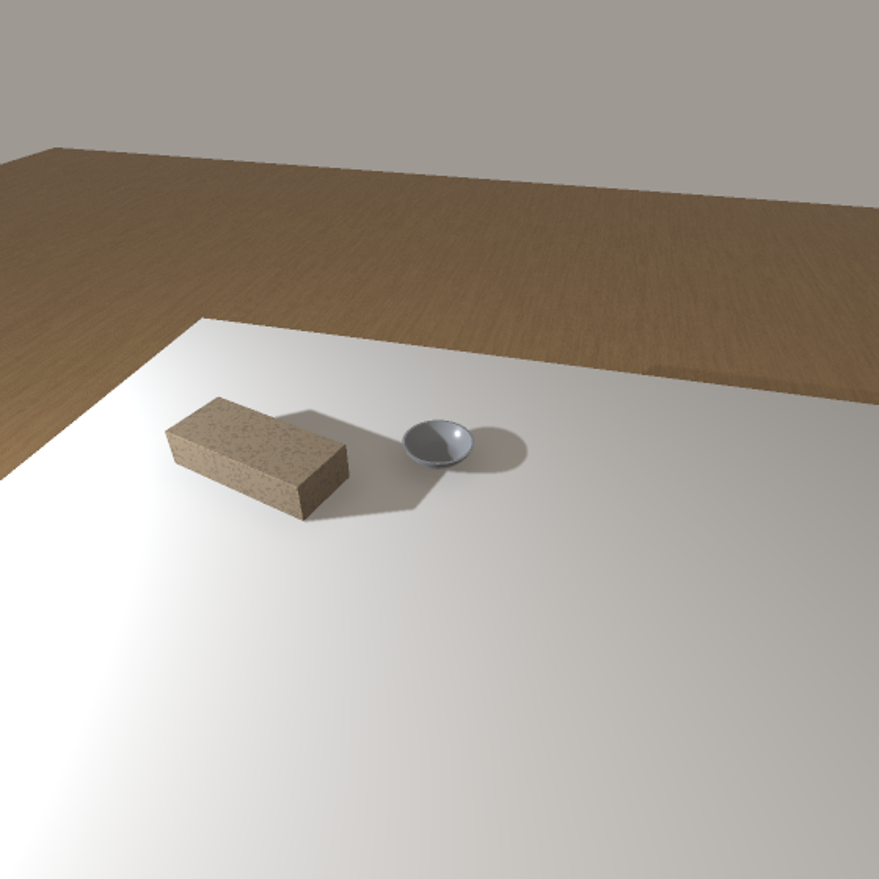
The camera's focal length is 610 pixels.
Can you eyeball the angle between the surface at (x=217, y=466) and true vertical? 0°
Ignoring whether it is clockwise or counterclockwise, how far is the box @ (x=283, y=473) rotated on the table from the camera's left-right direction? 30°
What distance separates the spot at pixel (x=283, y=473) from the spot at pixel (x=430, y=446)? 186 mm
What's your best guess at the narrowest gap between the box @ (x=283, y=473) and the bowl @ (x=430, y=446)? 65 mm
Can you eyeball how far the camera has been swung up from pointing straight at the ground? 52°
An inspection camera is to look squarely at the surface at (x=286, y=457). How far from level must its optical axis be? 90°
